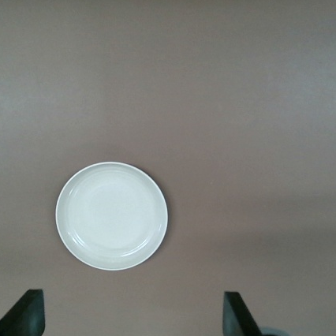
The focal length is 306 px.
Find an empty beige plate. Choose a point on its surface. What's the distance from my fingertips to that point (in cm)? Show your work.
Where the fingertips would meet: pixel (136, 298), depth: about 16.4 cm
Empty beige plate: pixel (111, 216), depth: about 56.0 cm
Ahead = object depth - fingertip depth = 56.0 - 16.4 = 39.6 cm
Right of the fingertips: about -7.1 cm
Down from the fingertips: about -0.6 cm
Straight-line distance = sqrt(ahead^2 + right^2 + down^2) = sqrt(39.6^2 + (-7.1)^2 + (-0.6)^2) = 40.2 cm
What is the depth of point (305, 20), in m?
0.510
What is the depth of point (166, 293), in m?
0.588
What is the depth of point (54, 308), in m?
0.595
